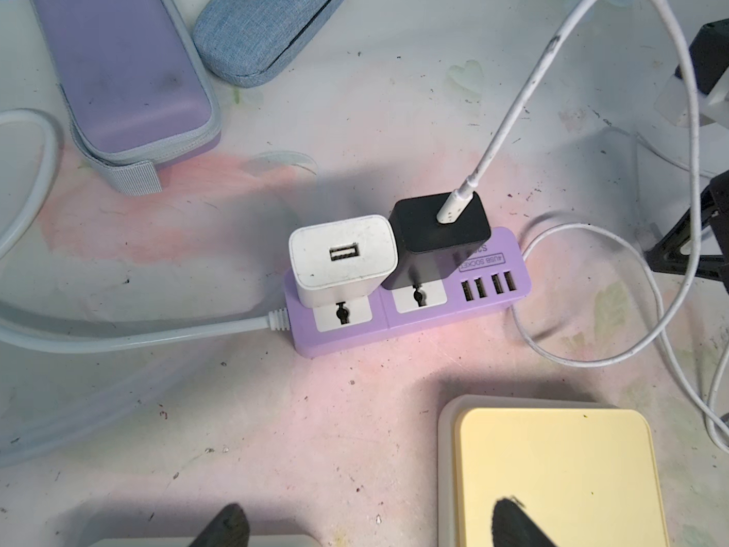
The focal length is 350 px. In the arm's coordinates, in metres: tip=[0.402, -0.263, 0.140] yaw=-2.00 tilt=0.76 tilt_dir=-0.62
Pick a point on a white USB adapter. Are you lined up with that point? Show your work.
White USB adapter: pixel (340, 258)
Where the gripper would land, going straight down: (333, 456)
Offset right in the picture ≈ -0.006 m (measured parallel to the ground, though from here the point appears right of the landing spot)
Offset up in the picture ≈ 0.083 m
Picture right, in the arm's axes = (cos(yaw), sin(yaw)) = (cos(-2.00), sin(-2.00)) = (-0.416, -0.909)
Picture up, in the arm's axes = (-sin(yaw), cos(yaw)) = (0.909, -0.416)
Move = offset right × picture right + offset up × picture up = -0.006 × (-0.416, -0.909) + 0.083 × (0.909, -0.416) = (0.078, -0.029) m
Goal = tip + move = (0.402, -0.263) + (0.078, -0.029) = (0.480, -0.292) m
Distance to move = √(0.078² + (-0.029)²) = 0.083 m
Lined up (within 0.02 m)? 0.083 ≥ 0.02, so no
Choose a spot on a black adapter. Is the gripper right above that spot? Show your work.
Black adapter: pixel (437, 230)
Where the gripper would land, going straight down: (333, 456)
Offset right in the picture ≈ 0.041 m
Offset up in the picture ≈ 0.102 m
Picture right, in the arm's axes = (cos(yaw), sin(yaw)) = (cos(-2.00), sin(-2.00)) = (-0.416, -0.909)
Picture up, in the arm's axes = (-sin(yaw), cos(yaw)) = (0.909, -0.416)
Move = offset right × picture right + offset up × picture up = 0.041 × (-0.416, -0.909) + 0.102 × (0.909, -0.416) = (0.076, -0.080) m
Goal = tip + move = (0.402, -0.263) + (0.076, -0.080) = (0.478, -0.343) m
Distance to move = √(0.076² + (-0.080)²) = 0.110 m
Lined up (within 0.02 m)? 0.110 ≥ 0.02, so no
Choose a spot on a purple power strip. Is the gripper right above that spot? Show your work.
Purple power strip: pixel (420, 325)
Where the gripper would land, going straight down: (333, 456)
Offset right in the picture ≈ 0.050 m
Offset up in the picture ≈ 0.073 m
Picture right, in the arm's axes = (cos(yaw), sin(yaw)) = (cos(-2.00), sin(-2.00)) = (-0.416, -0.909)
Picture up, in the arm's axes = (-sin(yaw), cos(yaw)) = (0.909, -0.416)
Move = offset right × picture right + offset up × picture up = 0.050 × (-0.416, -0.909) + 0.073 × (0.909, -0.416) = (0.046, -0.076) m
Goal = tip + move = (0.402, -0.263) + (0.046, -0.076) = (0.448, -0.339) m
Distance to move = √(0.046² + (-0.076)²) = 0.089 m
Lined up (within 0.02 m)? 0.089 ≥ 0.02, so no
